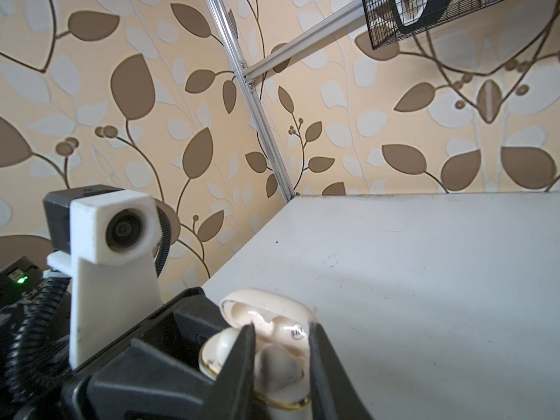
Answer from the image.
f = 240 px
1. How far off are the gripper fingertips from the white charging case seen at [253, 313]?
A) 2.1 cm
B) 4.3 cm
A
